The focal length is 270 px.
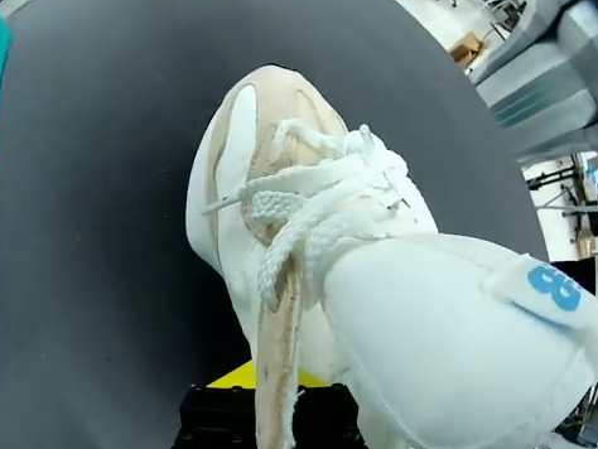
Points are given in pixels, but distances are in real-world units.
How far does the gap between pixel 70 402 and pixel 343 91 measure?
399mm

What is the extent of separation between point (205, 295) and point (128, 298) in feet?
0.202

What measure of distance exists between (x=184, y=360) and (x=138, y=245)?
0.310 ft

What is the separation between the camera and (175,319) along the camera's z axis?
0.171 meters

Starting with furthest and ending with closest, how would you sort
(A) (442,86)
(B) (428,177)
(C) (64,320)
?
1. (A) (442,86)
2. (B) (428,177)
3. (C) (64,320)

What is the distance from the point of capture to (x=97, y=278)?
161 mm

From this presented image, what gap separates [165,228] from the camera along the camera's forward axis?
0.183 metres

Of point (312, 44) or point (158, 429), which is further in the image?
point (312, 44)

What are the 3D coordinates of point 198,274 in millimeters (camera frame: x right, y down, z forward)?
(-73, 36, 182)

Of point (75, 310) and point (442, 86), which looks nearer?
point (75, 310)

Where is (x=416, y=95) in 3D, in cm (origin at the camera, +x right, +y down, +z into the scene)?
(14.8, -16.3, 28.0)

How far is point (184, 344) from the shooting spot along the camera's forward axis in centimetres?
16.9

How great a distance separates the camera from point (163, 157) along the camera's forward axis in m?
0.192

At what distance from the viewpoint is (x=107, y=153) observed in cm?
18.1

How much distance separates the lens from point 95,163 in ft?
0.578

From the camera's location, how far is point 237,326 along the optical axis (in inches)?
7.16

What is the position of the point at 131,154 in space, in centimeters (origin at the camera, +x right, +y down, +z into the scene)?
(-13.6, -6.3, 18.6)

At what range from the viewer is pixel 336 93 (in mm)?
246

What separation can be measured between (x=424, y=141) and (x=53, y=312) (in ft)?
1.306

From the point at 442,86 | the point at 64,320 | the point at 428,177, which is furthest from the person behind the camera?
the point at 442,86

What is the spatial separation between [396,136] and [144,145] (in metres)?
0.238

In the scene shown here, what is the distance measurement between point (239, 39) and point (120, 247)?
24.2 cm
